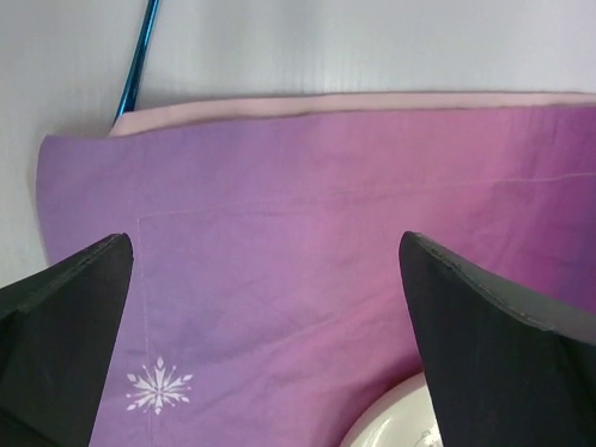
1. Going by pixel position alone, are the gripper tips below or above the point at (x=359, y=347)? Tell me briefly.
In the frame, the gripper tips are above the point at (x=359, y=347).
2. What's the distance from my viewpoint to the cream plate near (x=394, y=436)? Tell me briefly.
Maybe 13.6 inches.
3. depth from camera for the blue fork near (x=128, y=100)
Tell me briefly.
Maybe 9.2 inches.
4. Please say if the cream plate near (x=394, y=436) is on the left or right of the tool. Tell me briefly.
Easy: right.
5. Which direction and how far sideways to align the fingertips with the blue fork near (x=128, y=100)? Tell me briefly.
About 2.7 inches to the left, I think.
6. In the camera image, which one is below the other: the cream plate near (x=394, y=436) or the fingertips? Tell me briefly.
In the camera image, the cream plate near (x=394, y=436) is below the fingertips.
